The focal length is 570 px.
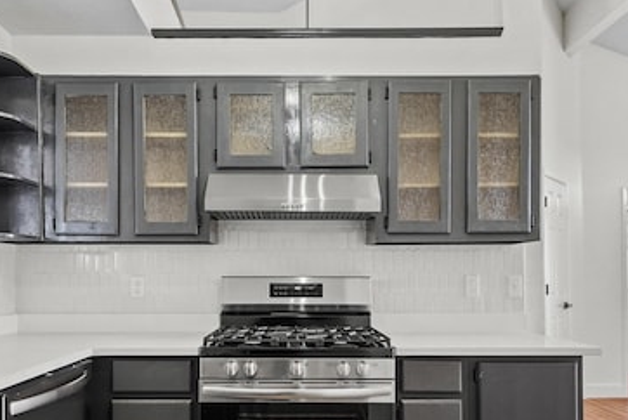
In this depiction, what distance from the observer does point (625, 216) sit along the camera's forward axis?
18.9ft

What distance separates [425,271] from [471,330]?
396mm

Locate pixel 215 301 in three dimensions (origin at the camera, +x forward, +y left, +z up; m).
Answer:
(3.07, 0.54, -0.50)

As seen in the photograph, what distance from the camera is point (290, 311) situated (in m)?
2.99

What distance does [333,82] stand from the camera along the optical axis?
114 inches

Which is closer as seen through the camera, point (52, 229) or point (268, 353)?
point (268, 353)

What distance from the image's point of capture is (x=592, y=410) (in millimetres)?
5030

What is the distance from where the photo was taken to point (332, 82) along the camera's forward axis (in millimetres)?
2890

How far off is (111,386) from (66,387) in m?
0.31

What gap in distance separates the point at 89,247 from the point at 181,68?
1.10 meters

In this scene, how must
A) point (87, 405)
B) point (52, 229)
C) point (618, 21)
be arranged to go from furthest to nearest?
point (618, 21) → point (52, 229) → point (87, 405)

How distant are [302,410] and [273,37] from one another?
1961 mm

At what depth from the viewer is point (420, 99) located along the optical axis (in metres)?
2.92

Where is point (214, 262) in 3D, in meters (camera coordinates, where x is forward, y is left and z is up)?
(3.09, 0.55, -0.30)

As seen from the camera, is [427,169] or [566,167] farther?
[566,167]

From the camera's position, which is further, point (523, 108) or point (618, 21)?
point (618, 21)

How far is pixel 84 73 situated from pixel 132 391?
1777mm

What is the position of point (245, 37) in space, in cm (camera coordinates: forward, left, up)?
(317, 37, 92)

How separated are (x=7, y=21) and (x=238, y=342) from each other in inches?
81.6

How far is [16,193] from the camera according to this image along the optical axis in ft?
9.20

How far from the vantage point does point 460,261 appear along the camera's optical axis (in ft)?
10.3

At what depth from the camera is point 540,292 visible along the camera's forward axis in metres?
4.71

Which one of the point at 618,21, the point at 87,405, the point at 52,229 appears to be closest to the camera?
the point at 87,405
